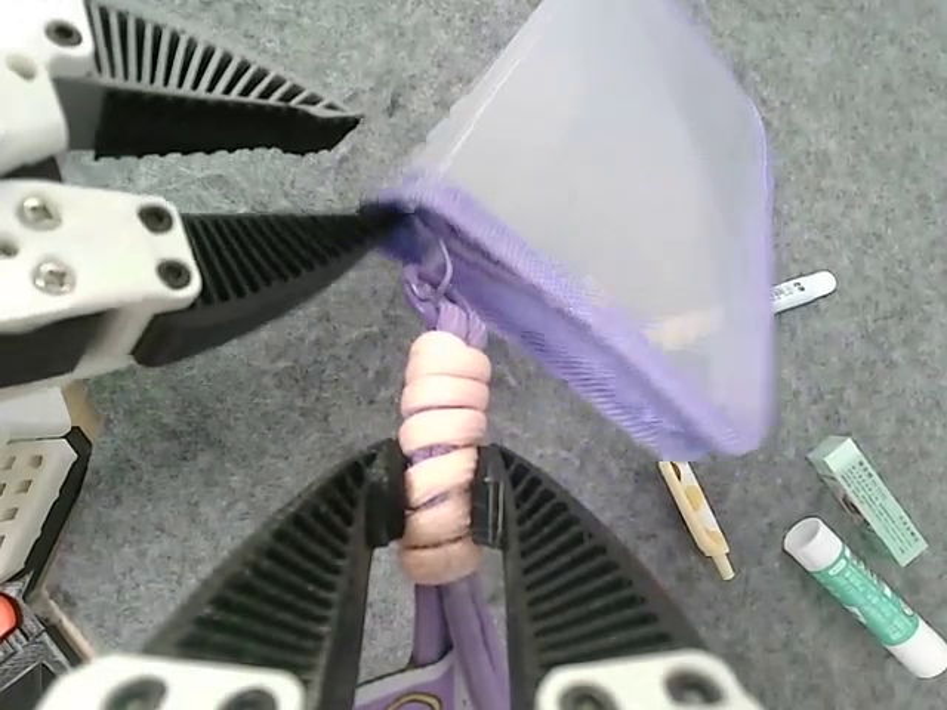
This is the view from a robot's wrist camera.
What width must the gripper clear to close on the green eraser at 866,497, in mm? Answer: 18 mm
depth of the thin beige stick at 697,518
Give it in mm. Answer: 286 mm
